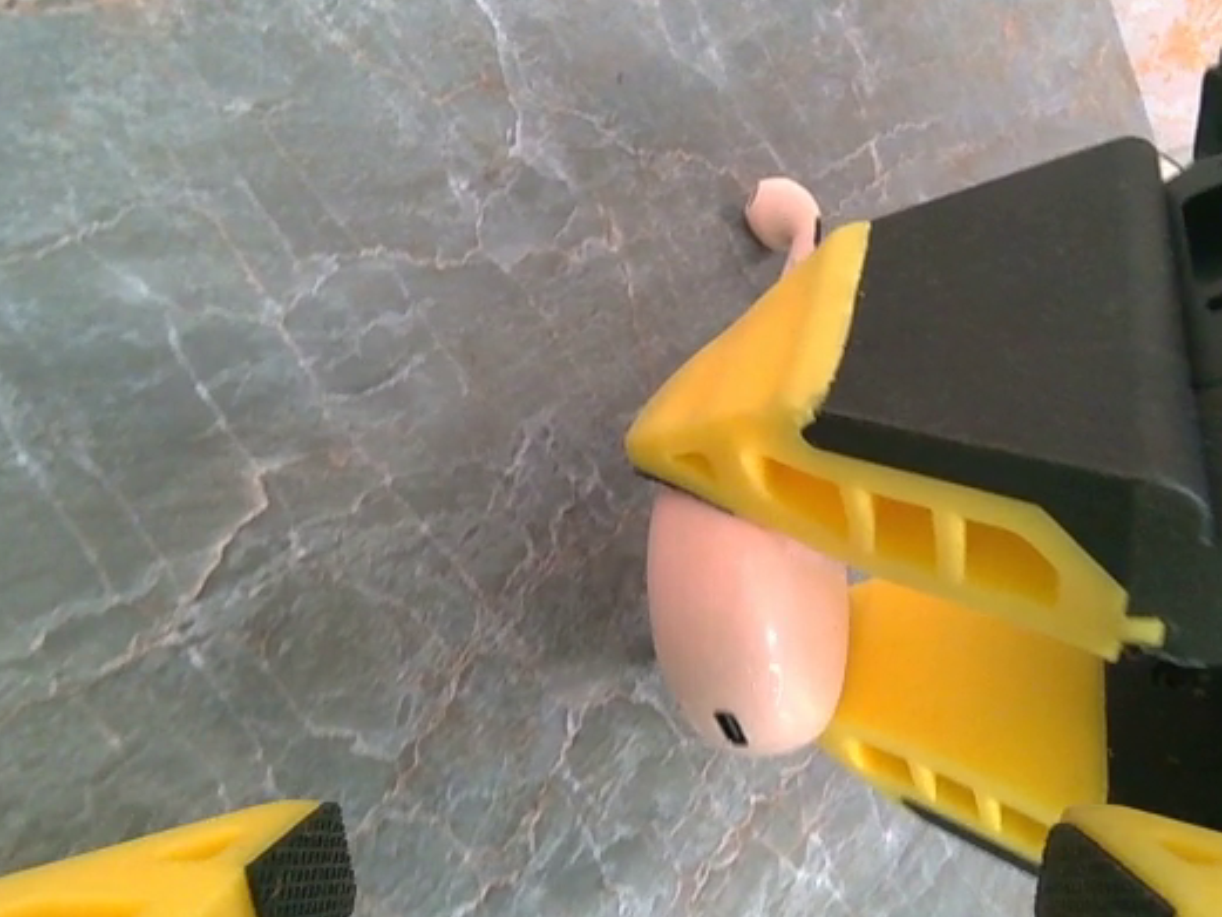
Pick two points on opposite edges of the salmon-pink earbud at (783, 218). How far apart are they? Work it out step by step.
Real size ≈ 1.6 cm
Opposite edges: (757, 240), (812, 195)
Size in pixels = √((812 - 757)² + (240 - 195)²) = 71 px
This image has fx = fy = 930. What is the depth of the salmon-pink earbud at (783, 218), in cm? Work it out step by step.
Depth = focal length · real size / size in pixels = 930 · 1.6 / 71 = 21.0 cm
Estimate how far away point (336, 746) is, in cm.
11.9
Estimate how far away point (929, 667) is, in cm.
14.6
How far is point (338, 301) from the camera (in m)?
0.135
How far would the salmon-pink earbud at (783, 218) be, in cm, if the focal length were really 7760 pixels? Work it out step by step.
Depth = focal length · real size / size in pixels = 7760 · 1.6 / 71 = 174.9 cm
